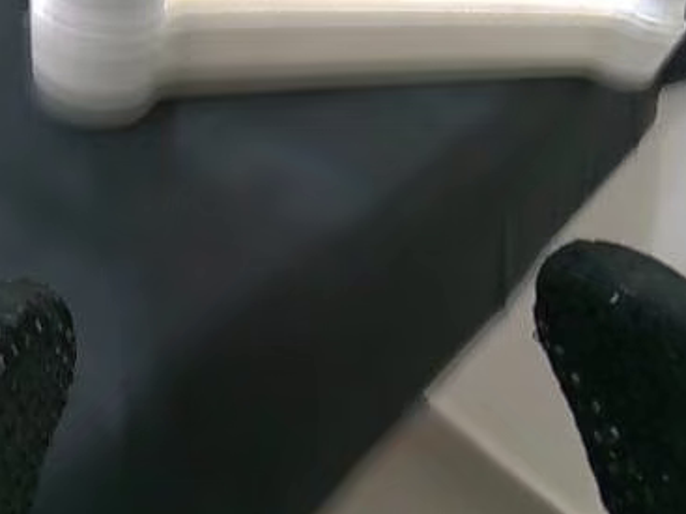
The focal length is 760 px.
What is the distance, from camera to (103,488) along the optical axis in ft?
0.610

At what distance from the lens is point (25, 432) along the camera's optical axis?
0.081 m

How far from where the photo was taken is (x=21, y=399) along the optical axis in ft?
0.262

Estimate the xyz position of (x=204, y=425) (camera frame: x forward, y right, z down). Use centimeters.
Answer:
(21.9, -4.0, 4.9)

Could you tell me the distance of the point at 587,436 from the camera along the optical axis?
0.094 meters

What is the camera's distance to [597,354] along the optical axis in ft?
0.296

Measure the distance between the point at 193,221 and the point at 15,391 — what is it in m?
0.182

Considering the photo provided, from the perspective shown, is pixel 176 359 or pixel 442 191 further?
pixel 442 191

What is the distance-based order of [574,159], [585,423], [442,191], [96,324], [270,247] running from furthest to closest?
[574,159] → [442,191] → [270,247] → [96,324] → [585,423]

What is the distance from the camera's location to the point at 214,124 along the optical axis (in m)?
0.303

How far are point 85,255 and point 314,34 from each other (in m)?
0.151

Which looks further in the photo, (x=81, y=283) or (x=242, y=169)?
(x=242, y=169)

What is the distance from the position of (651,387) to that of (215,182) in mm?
214

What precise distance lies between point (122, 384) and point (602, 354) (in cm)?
14.5

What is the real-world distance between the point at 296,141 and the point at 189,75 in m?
0.051

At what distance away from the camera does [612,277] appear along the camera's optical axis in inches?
3.59

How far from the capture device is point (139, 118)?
0.944 feet

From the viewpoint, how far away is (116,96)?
27.4 cm

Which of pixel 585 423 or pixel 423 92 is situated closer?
pixel 585 423

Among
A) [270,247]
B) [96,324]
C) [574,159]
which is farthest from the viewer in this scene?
[574,159]

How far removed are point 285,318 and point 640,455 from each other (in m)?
0.176

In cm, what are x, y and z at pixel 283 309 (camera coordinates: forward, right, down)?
(25.1, -2.0, 1.7)

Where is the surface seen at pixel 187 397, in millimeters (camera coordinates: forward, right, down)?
(214, -44, 40)
